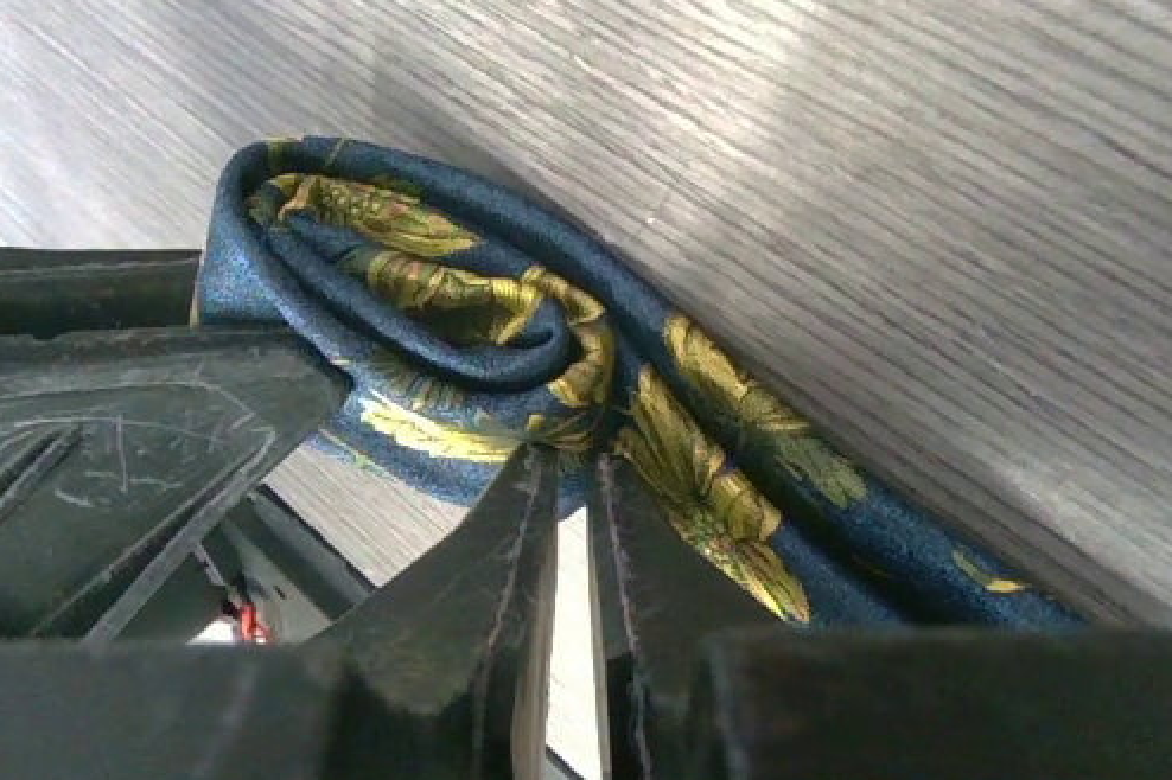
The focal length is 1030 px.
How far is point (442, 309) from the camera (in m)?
0.136
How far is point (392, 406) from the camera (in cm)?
13.6
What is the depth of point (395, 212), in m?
0.142
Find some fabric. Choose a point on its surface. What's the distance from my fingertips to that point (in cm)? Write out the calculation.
Where the fingertips would meet: at (569, 474), depth ≈ 14.9 cm
Fabric: at (501, 337), depth ≈ 13.5 cm
Ahead = object depth - fingertip depth = 13.5 - 14.9 = -1.4 cm
Right of the fingertips ≈ -0.9 cm
Down from the fingertips ≈ -2.0 cm
Total distance = sqrt(ahead^2 + right^2 + down^2) = sqrt((-1.4)^2 + (-0.9)^2 + (-2.0)^2) = 2.6 cm
